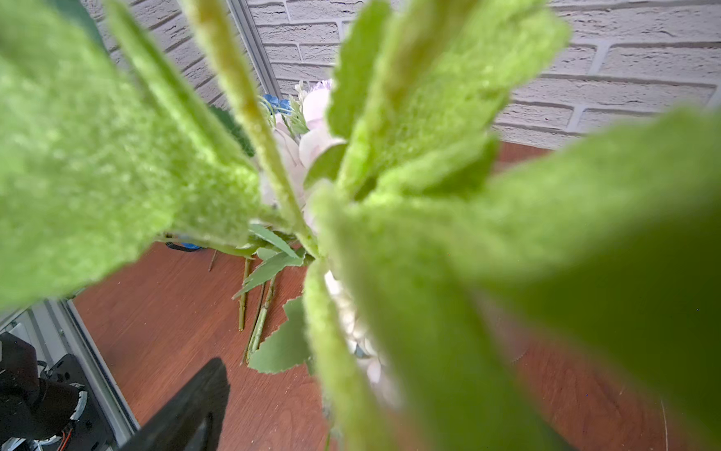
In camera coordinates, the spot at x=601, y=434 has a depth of 29.6 cm.
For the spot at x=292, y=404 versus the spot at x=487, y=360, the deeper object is the spot at x=292, y=404.
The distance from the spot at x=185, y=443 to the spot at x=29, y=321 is 78.9 cm.
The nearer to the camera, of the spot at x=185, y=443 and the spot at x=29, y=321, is the spot at x=185, y=443.
